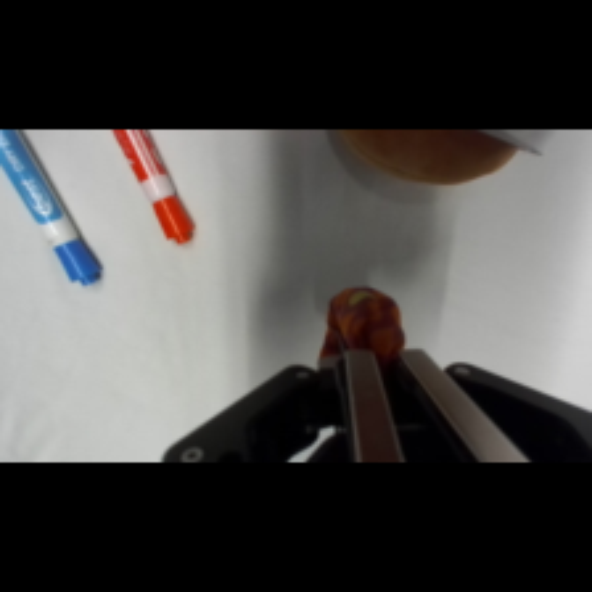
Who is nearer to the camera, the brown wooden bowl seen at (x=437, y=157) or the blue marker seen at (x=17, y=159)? brown wooden bowl
